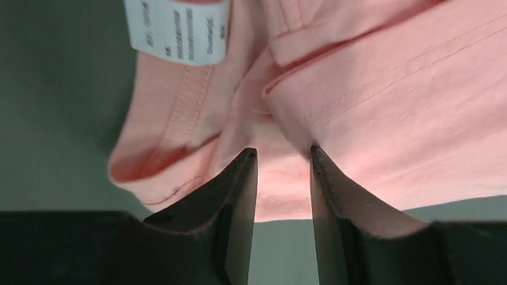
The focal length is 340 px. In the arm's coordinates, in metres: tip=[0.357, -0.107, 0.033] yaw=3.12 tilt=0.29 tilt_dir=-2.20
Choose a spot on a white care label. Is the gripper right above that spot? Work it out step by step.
White care label: pixel (178, 32)
Going straight down, the gripper lands at: (280, 146)
Gap right in the image ≈ -0.034 m
Gap up in the image ≈ 0.059 m
Image right, in the arm's axes = (cos(yaw), sin(yaw)) = (cos(3.12), sin(3.12)) = (-1.000, 0.022)
Image up, in the arm's axes = (-sin(yaw), cos(yaw)) = (-0.022, -1.000)
Move = gap right × image right + gap up × image up = -0.034 × (-1.000, 0.022) + 0.059 × (-0.022, -1.000) = (0.033, -0.060) m
Goal = tip + move = (0.357, -0.107) + (0.033, -0.060) = (0.390, -0.167) m
Length of the move = √(0.033² + (-0.060)²) = 0.068 m
Lined up (within 0.02 m)? 0.068 ≥ 0.02, so no
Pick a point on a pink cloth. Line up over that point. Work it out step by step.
Pink cloth: pixel (390, 43)
Going straight down, the gripper lands at: (280, 146)
Gap right in the image ≈ 0.043 m
Gap up in the image ≈ 0.049 m
Image right, in the arm's axes = (cos(yaw), sin(yaw)) = (cos(3.12), sin(3.12)) = (-1.000, 0.022)
Image up, in the arm's axes = (-sin(yaw), cos(yaw)) = (-0.022, -1.000)
Move = gap right × image right + gap up × image up = 0.043 × (-1.000, 0.022) + 0.049 × (-0.022, -1.000) = (-0.044, -0.048) m
Goal = tip + move = (0.357, -0.107) + (-0.044, -0.048) = (0.313, -0.155) m
Length of the move = √((-0.044)² + (-0.048)²) = 0.065 m
Already lined up (within 0.02 m)? 0.065 ≥ 0.02, so no
